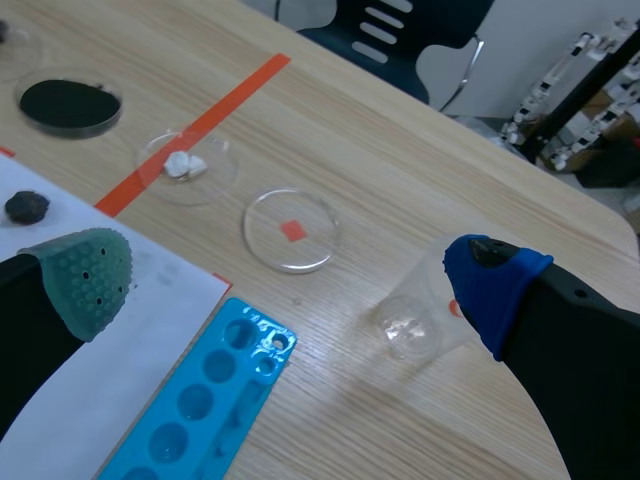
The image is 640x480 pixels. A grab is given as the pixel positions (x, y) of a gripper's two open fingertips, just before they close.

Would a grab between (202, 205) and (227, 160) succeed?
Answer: No

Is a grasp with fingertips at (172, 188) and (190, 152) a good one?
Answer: Yes

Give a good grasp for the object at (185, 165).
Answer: [[175, 188], [193, 153]]

